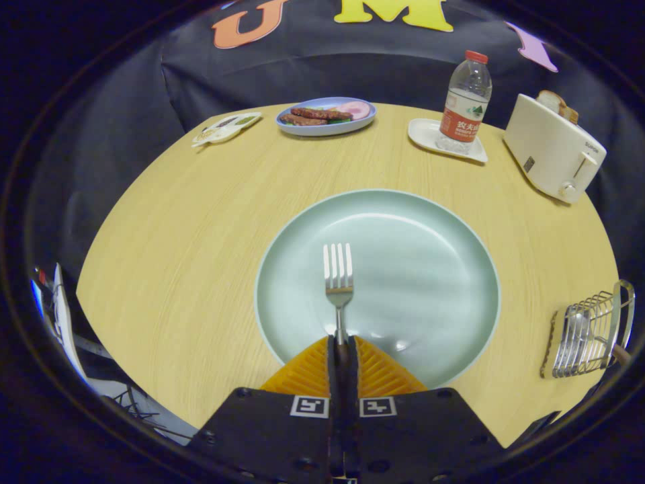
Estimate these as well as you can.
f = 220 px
(1) Compute the depth of pixel <326, 99> in camera coordinates.
1. 277 millimeters
2. 413 millimeters
Solution: 2
(2) Estimate the distance from the camera to pixel <280, 258>.
1. 62 millimeters
2. 190 millimeters
3. 333 millimeters
4. 108 millimeters
Solution: 2
(3) Depth of pixel <318, 288> from the viewer?
1. 355 millimeters
2. 48 millimeters
3. 183 millimeters
4. 94 millimeters
Solution: 3
(4) I'd like to know the distance between pixel <275, 179> and pixel <318, 288>.
1. 99 millimeters
2. 190 millimeters
Solution: 2
(5) Distance from camera to pixel <400, 337>: does it exceed 70 millimeters?
1. No
2. Yes
Solution: 2
